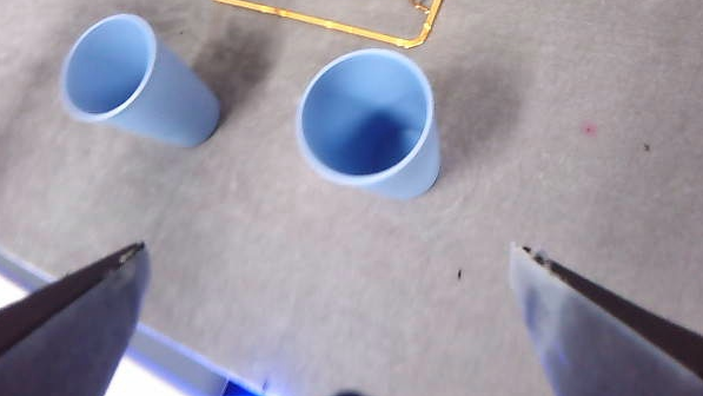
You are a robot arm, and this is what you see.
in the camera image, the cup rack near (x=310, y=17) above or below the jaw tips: Above.
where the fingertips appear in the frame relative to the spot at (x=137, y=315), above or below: Above.
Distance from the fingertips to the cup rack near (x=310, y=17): 36.9 centimetres.
